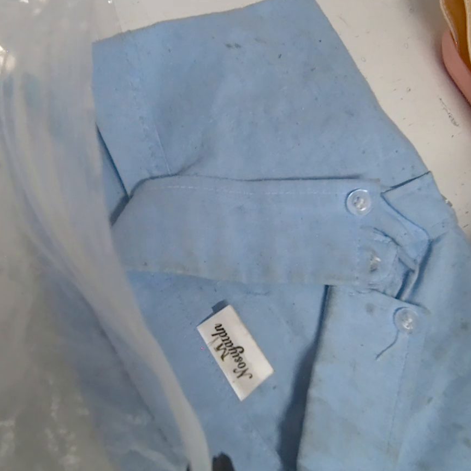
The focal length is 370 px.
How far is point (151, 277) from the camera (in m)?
0.156
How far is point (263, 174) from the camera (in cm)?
16.8
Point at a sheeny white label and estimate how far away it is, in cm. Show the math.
Pixel: (239, 357)
Endpoints: (217, 364), (254, 340)
Span in pixels = √((254 - 217)² + (364 - 340)²) = 44 px
Real span ≈ 1.7 cm
Distance = focal length · real span / span in pixels = 370 · 1.7 / 44 = 14.3 cm
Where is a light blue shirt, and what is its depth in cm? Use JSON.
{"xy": [413, 445], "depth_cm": 14.9}
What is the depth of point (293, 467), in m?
0.141
